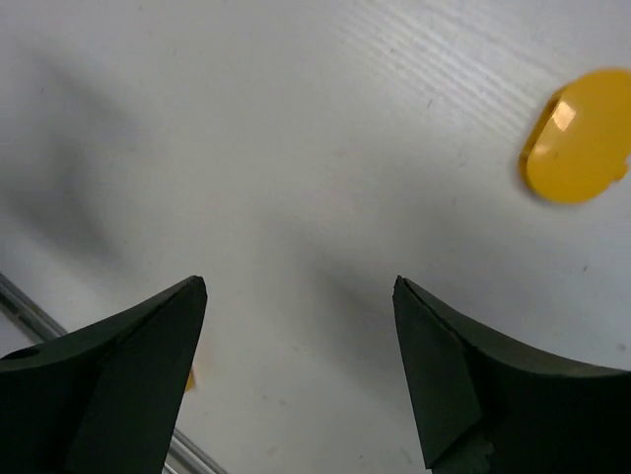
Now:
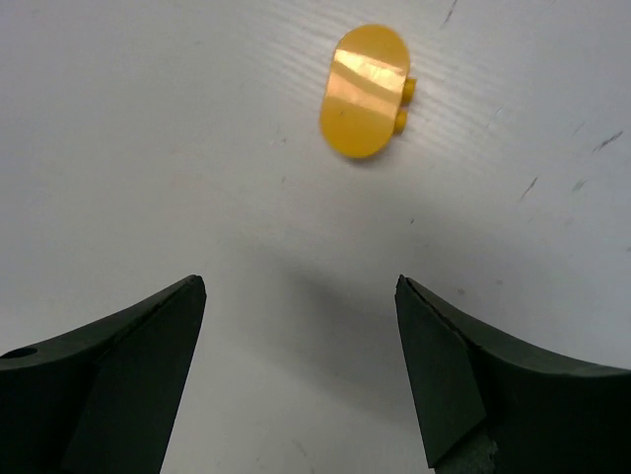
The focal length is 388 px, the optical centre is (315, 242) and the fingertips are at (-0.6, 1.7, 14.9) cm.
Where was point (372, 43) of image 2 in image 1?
[609, 88]
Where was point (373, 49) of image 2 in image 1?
[609, 94]
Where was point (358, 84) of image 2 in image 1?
[582, 128]
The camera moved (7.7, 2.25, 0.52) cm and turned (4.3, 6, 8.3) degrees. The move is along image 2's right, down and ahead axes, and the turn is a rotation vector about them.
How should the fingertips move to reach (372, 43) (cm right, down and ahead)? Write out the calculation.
Match in image 1: (609, 88)
Lens distortion: small
Corrected for the turn = (609, 88) rotated by (-4.3, -6, -8.3) degrees = (522, 96)
Shift in x = 522 - 372 = 150 px
Pixels from centre = 522 - 315 = 207 px
Depth = (focal length * move right - pixels from centre * move ahead) / shift = (388 * 7.7 - 207 * 0.52) / 150 = (2987.6 - 107.64) / 150 = 2879.96 / 150 = 19.2 cm
Right of the camera = (x - centre x) * depth / focal length = (372 - 315) * 19.2 / 388 = 2.8 cm
Down from the camera = (y - centre y) * depth / focal length = (43 - 242) * 19.2 / 388 = -9.8 cm
From the fingertips = (right, down, depth) - fingertips = (2.8, -9.8, 19.2) - (-0.6, 1.7, 14.9) = (3.4, -11.5, 4.3) cm
Between the fingers? no
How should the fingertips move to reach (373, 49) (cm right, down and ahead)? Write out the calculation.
Match in image 1: (609, 94)
Lens distortion: small
Corrected for the turn = (609, 94) rotated by (-4.3, -6, -8.3) degrees = (523, 101)
Shift in x = 523 - 373 = 150 px
Pixels from centre = 523 - 315 = 208 px
Depth = (focal length * move right - pixels from centre * move ahead) / shift = (388 * 7.7 - 208 * 0.52) / 150 = (2987.6 - 108.16) / 150 = 2879.44 / 150 = 19.2 cm
Right of the camera = (x - centre x) * depth / focal length = (373 - 315) * 19.2 / 388 = 2.9 cm
Down from the camera = (y - centre y) * depth / focal length = (49 - 242) * 19.2 / 388 = -9.6 cm
From the fingertips = (right, down, depth) - fingertips = (2.9, -9.6, 19.2) - (-0.6, 1.7, 14.9) = (3.5, -11.3, 4.3) cm
Between the fingers? no
